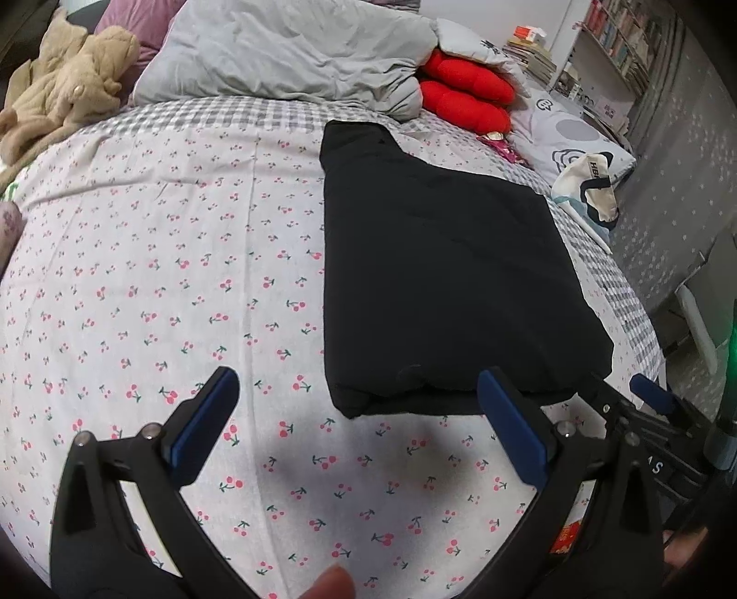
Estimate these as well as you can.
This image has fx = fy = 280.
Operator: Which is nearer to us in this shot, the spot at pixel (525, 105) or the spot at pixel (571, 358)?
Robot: The spot at pixel (571, 358)
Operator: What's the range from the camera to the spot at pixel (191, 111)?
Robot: About 39.7cm
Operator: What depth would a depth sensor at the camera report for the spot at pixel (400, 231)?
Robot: About 25.6cm
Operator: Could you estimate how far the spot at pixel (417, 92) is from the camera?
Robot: About 65.4cm
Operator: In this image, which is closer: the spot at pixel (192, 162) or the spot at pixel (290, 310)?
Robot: The spot at pixel (290, 310)
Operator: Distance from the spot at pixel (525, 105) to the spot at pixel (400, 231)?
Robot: About 94.4cm
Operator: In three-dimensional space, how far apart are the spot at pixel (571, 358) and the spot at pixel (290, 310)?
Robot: About 27.2cm
